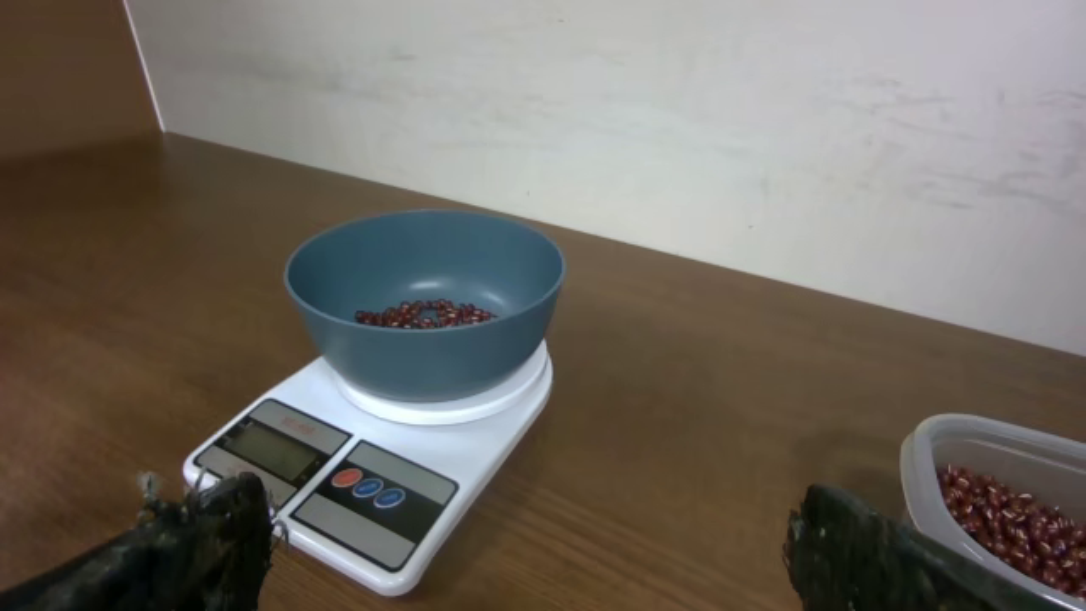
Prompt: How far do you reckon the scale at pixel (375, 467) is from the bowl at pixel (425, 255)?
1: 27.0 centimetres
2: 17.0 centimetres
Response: 2

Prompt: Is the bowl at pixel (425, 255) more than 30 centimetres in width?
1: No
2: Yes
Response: 1

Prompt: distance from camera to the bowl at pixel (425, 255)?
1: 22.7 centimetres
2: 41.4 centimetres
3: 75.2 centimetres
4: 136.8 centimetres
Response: 2

